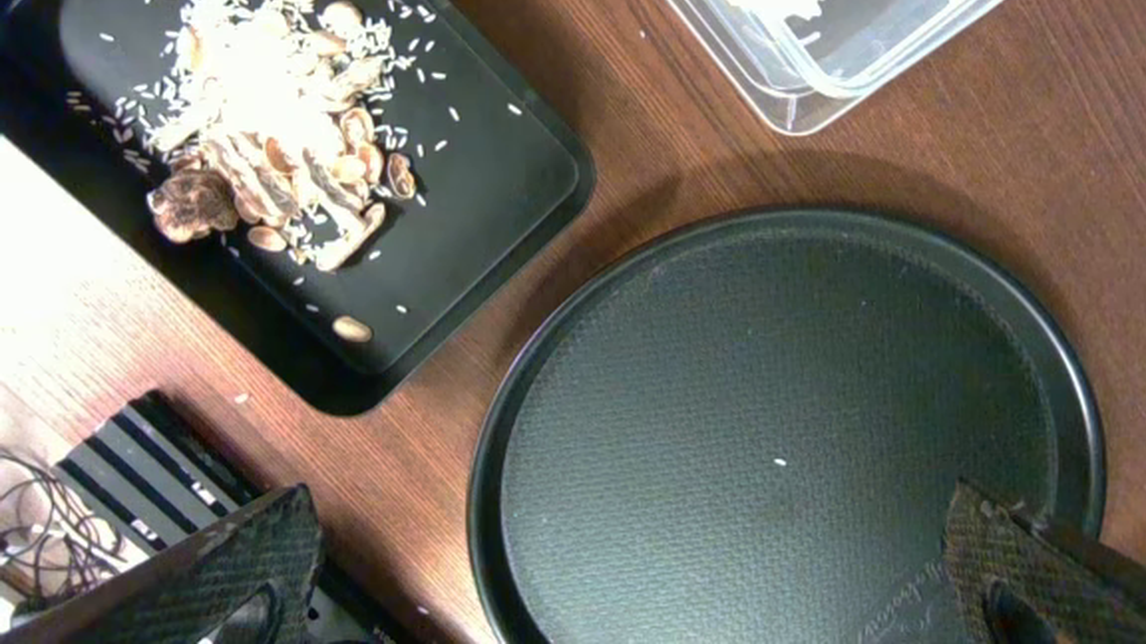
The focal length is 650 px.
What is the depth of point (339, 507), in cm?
37.2
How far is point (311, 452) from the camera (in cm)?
36.4
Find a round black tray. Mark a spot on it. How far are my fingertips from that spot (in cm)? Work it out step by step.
Where the fingertips would meet: at (631, 515), depth ≈ 9.5 cm
Round black tray: at (774, 424), depth ≈ 37.3 cm
Forward = object depth - fingertip depth = 37.3 - 9.5 = 27.8 cm
Right of the fingertips ≈ 8.0 cm
Down from the fingertips ≈ 4.5 cm
Straight-line distance = sqrt(forward^2 + right^2 + down^2) = sqrt(27.8^2 + 8.0^2 + 4.5^2) = 29.3 cm
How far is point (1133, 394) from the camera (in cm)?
38.1
